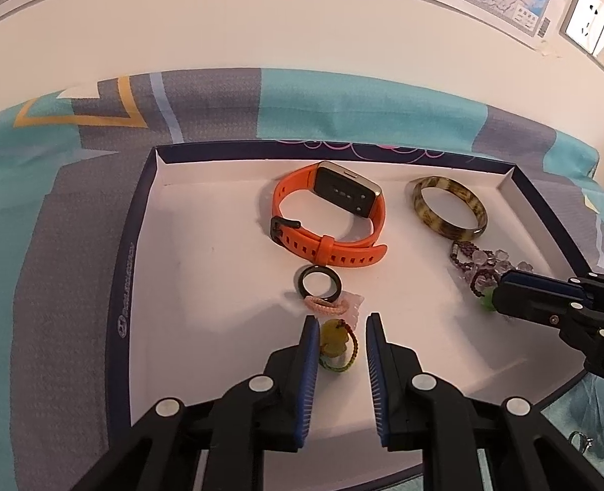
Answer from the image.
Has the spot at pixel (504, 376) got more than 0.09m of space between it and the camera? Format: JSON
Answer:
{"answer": true}
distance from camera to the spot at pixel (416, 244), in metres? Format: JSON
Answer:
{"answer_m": 0.187}
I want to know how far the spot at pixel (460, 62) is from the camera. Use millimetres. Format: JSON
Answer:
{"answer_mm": 252}
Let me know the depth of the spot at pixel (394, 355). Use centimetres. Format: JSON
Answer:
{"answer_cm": 9.0}
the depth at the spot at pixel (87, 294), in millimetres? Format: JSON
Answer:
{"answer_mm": 135}
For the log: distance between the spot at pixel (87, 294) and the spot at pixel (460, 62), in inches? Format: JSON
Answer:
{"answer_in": 14.6}
